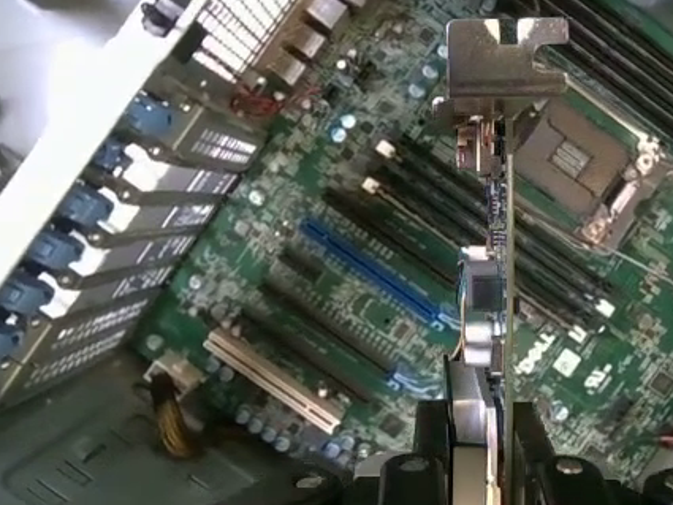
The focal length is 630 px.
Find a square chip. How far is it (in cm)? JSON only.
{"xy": [566, 157], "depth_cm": 34.9}
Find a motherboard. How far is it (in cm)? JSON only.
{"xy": [672, 198], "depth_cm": 35.3}
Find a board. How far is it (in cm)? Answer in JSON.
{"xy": [612, 388], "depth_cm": 35.6}
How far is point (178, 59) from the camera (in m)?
0.21
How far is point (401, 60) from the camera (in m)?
0.35
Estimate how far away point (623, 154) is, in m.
0.35
